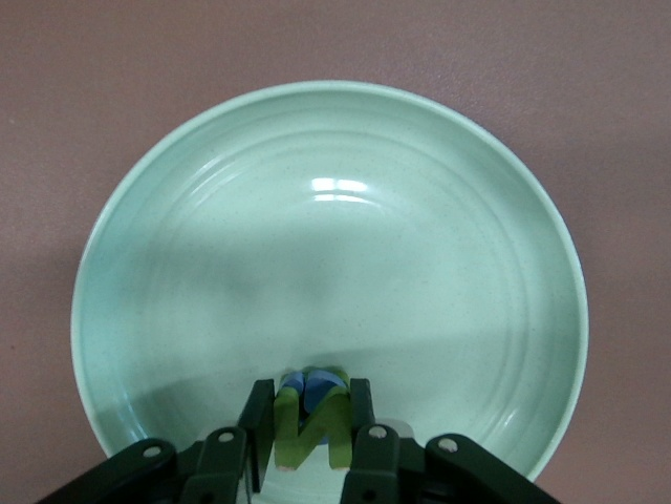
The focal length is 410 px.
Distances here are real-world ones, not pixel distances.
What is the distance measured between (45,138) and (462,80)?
17.3cm

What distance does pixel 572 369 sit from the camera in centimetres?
15.3

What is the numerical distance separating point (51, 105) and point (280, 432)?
15.8 centimetres

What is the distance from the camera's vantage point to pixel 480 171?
153 millimetres

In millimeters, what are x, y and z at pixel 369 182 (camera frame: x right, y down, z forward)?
(13, -29, 165)

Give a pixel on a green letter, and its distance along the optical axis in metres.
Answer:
(311,426), 0.143 metres

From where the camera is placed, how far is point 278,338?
17.6 cm

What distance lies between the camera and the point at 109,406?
16.2cm

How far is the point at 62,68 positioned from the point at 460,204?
169 millimetres

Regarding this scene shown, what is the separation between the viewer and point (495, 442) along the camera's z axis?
0.174 m

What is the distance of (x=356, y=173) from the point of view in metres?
0.164

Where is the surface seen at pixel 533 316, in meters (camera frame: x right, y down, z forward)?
(0.080, 0.026, 0.166)

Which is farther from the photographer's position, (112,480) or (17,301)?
(17,301)

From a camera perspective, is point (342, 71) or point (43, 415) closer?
point (342, 71)

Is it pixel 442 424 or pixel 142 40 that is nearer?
pixel 142 40

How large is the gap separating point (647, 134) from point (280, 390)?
18.1cm

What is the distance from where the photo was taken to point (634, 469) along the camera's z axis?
189 mm

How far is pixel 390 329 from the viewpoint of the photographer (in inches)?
6.90
